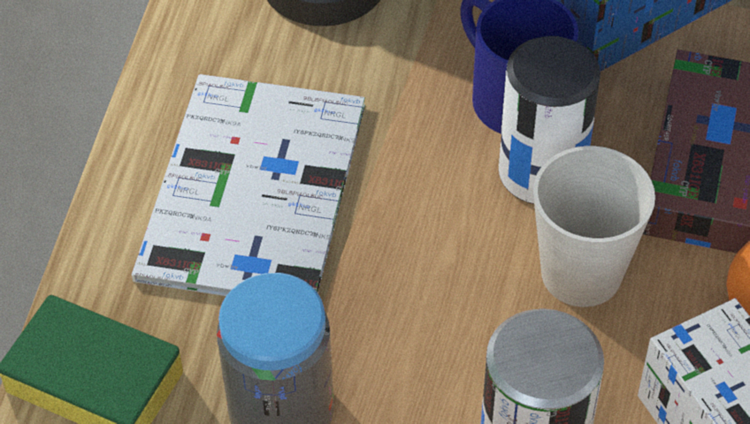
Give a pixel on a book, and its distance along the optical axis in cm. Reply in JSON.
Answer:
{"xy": [250, 186], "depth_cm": 128.0}

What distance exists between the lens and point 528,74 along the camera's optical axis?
3.919 ft

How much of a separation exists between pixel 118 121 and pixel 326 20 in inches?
7.43

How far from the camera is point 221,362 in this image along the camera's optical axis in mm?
1097

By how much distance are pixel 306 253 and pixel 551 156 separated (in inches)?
7.53

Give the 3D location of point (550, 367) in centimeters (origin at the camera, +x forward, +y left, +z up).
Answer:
(106.4, -11.0, -9.7)

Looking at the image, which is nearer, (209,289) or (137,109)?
(209,289)

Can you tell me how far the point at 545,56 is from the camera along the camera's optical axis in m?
1.205

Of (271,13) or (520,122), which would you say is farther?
(271,13)

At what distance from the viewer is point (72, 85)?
1.754 meters

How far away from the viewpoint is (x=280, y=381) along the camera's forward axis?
1.072 meters

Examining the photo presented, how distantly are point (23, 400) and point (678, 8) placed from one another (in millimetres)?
597

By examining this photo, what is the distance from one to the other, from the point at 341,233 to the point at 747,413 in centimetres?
33.9

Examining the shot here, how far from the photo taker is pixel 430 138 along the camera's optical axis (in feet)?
4.325

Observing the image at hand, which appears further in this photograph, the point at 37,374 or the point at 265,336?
the point at 37,374

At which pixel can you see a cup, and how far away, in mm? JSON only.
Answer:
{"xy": [593, 210], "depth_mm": 1228}

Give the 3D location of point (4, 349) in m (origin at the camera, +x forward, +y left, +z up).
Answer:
(1.669, 0.363, -0.135)

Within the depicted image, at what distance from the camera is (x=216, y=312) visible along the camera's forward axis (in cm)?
122.4

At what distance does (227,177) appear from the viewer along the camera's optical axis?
1.285 meters
